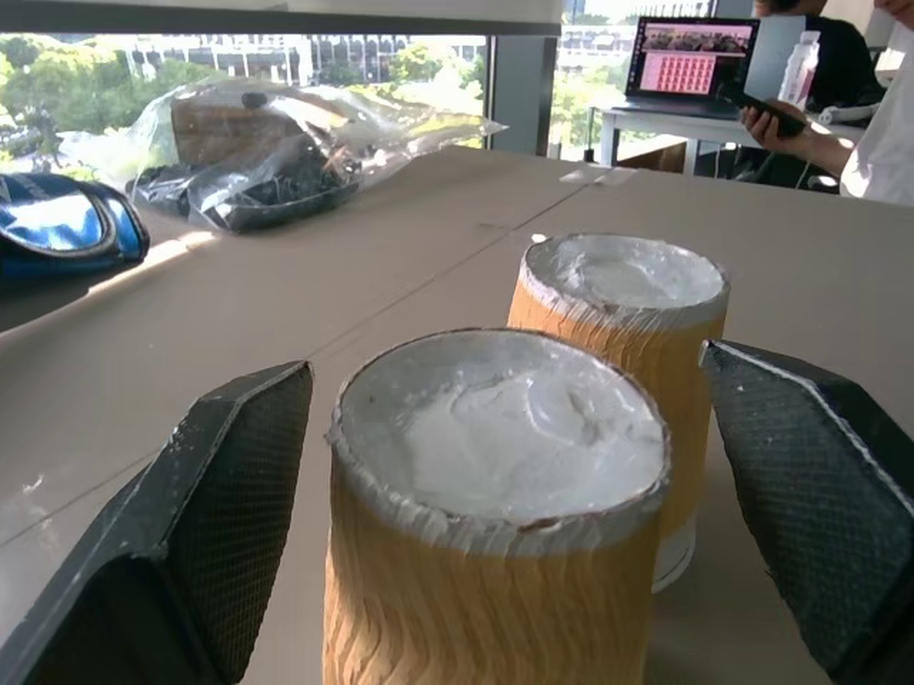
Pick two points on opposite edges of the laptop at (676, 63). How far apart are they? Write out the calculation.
Physical span ≈ 27.6 cm
Opposite edges: (632, 59), (749, 70)
Apparent span = √((749 − 632)² + (70 − 59)²) = 118 px
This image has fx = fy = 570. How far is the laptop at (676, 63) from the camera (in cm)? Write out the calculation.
Distance from the camera = focal length × physical span / apparent span = 570 × 27.6 / 118 = 133.3 cm
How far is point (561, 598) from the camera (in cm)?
7.2
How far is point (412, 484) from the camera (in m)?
0.07
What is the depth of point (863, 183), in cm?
90.6
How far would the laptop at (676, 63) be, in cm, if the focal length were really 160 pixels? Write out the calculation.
Distance from the camera = focal length × physical span / apparent span = 160 × 27.6 / 118 = 37.4 cm
